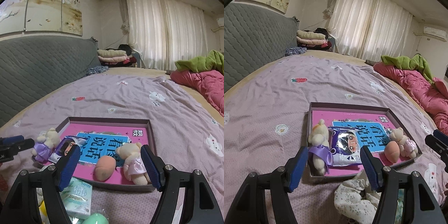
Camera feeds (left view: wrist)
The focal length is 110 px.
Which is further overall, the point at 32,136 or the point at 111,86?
the point at 111,86

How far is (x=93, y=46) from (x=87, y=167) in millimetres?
1805

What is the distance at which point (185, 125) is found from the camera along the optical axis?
0.315 meters

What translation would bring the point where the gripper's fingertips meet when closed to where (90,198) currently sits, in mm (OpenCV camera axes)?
(-36, 96, 2)

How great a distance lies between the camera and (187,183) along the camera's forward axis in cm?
5.4

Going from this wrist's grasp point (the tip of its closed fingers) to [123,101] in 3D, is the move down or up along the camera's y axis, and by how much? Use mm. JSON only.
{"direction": "up", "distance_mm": 92}

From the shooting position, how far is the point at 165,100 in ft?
1.592

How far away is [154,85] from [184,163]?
589 millimetres

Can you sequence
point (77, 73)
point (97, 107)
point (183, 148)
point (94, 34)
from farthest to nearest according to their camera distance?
point (94, 34), point (77, 73), point (97, 107), point (183, 148)

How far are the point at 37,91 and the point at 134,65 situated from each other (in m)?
1.624

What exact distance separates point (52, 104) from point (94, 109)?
26.8cm

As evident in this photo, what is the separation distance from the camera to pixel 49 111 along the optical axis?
475 mm

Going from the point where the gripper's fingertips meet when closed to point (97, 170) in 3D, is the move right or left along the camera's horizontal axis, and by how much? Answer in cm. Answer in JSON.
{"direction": "left", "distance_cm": 2.7}

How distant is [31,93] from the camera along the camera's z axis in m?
0.588

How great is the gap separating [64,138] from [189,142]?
36.2 cm

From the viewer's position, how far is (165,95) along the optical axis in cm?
53.7

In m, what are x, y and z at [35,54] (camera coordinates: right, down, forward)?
(-0.591, -0.460, 0.579)

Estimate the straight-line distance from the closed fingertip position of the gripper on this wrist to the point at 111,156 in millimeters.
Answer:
135

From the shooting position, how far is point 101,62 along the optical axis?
1764mm

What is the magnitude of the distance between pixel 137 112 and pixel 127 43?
101.90 inches

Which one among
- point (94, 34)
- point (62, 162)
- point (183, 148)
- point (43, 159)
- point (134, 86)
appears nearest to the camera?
point (62, 162)

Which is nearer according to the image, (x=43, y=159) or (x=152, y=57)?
(x=43, y=159)

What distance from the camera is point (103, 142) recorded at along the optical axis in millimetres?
291

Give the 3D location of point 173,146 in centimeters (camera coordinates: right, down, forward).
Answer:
(17.1, 9.4, 24.8)

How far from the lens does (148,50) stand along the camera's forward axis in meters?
2.198

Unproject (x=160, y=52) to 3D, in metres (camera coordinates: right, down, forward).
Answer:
(1.185, -1.481, 2.119)

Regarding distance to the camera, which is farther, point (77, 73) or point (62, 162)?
point (77, 73)
